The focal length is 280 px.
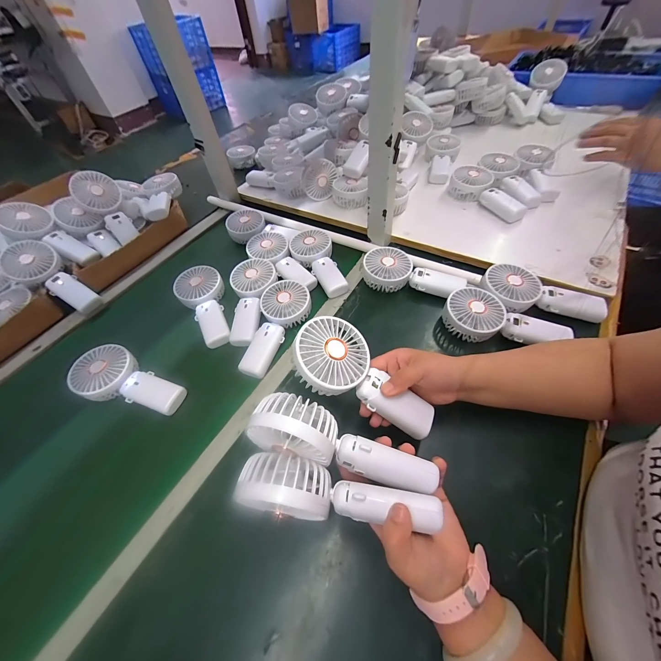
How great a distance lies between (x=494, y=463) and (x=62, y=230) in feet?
2.98

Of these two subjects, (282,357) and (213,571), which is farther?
(282,357)

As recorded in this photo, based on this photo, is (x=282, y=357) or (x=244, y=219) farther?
(x=244, y=219)

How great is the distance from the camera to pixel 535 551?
0.30 metres

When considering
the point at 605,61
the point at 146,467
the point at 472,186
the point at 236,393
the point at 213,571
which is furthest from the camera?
the point at 605,61

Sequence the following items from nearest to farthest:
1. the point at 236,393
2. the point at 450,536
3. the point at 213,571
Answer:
the point at 450,536 < the point at 213,571 < the point at 236,393

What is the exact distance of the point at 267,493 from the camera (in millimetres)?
234

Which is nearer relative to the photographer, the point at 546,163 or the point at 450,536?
the point at 450,536

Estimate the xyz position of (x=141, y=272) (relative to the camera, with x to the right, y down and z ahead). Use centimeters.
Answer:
(-42.1, -12.8, 62.8)

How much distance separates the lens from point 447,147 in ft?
2.33

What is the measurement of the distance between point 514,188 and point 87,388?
2.843ft

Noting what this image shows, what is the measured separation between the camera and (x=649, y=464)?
22.6 cm

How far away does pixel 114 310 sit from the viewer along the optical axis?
580 millimetres

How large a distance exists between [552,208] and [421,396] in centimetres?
53.2

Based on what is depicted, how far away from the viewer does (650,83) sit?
2.479 feet

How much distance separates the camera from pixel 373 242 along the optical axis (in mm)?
578

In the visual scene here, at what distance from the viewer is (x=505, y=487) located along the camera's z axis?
337mm

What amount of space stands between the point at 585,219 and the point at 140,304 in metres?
0.91

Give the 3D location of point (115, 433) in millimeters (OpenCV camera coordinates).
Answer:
(-347, 166, 456)

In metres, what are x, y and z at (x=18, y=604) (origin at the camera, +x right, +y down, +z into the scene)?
(-0.343, 0.301, 0.311)

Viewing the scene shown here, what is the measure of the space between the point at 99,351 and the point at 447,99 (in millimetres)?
991

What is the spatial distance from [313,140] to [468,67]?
42.0cm

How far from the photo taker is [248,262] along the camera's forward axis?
561mm
